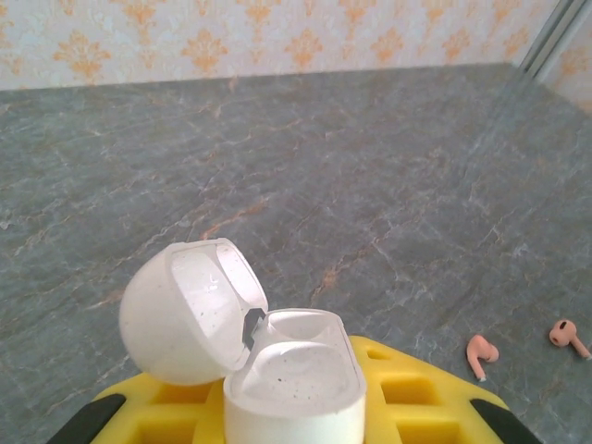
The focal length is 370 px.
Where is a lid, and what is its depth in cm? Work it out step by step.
Position in the image: (194, 305)
Edge pixels: (161, 251), (223, 376)
Apparent size = sqrt((223 - 161)^2 + (376 - 251)^2) = 140 px
Real size: about 2.2 cm
Distance = focal length * real size / apparent size = 370 * 2.2 / 140 = 5.8 cm
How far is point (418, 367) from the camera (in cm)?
7.1
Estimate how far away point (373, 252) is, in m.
0.34
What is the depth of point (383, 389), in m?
0.07
